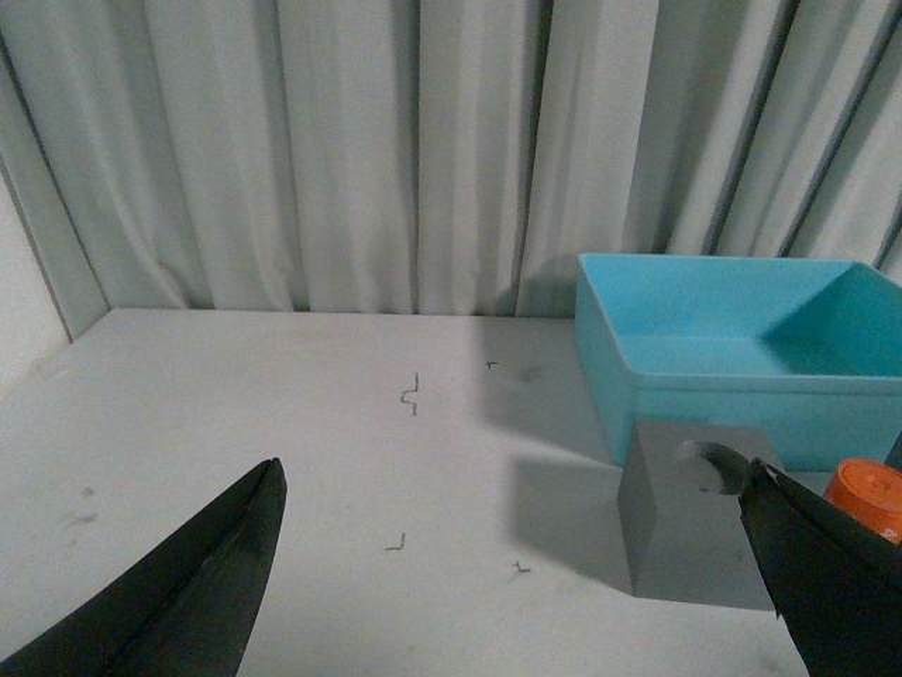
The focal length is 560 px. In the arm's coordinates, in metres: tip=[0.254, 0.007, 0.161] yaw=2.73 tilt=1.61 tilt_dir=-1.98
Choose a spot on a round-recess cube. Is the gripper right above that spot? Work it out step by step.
Round-recess cube: pixel (689, 514)
Where the gripper would land: below the image
Offset right in the image ≈ 0.139 m
Offset up in the image ≈ 0.164 m
Image right, in the arm's axes = (cos(yaw), sin(yaw)) = (cos(2.73), sin(2.73)) = (-0.916, 0.400)
Image up, in the arm's axes = (-sin(yaw), cos(yaw)) = (-0.400, -0.916)
Move = offset right × image right + offset up × image up = 0.139 × (-0.916, 0.400) + 0.164 × (-0.400, -0.916) = (-0.193, -0.095) m
Goal = tip + move = (0.254, 0.007) + (-0.193, -0.095) = (0.061, -0.088) m
Length of the move = √((-0.193)² + (-0.095)²) = 0.215 m
Lined up (within 0.02 m)? 0.215 ≥ 0.02, so no
